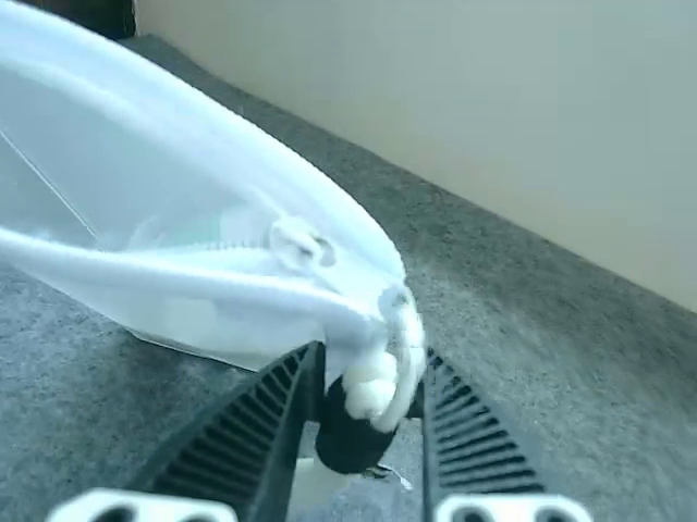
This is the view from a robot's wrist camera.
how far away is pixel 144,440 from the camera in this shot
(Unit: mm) Roughly 233 mm from the viewpoint.
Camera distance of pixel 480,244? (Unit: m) Maybe 0.399 m.
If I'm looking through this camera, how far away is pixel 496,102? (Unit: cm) Estimated at 39.3 cm.
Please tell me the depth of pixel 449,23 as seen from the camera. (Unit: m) Estimated at 0.381 m.
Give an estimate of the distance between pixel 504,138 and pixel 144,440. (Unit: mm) Roughly 334 mm in a straight line.
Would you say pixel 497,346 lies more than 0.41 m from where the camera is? No
